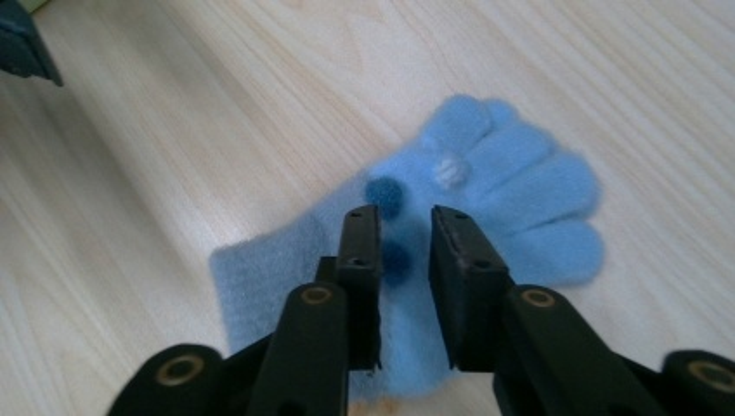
| d(the light blue fleece glove at (520, 200), point (288, 248)) (m) | 0.082 |
| foreground pick, point (290, 82) vs point (409, 288) | point (409, 288) |
| real distance point (484, 85) to point (683, 19) (m) | 0.080 |
| more distant: point (692, 23) or point (257, 368) | point (692, 23) |
| depth at the light blue fleece glove at (520, 200) (m) | 0.132 |
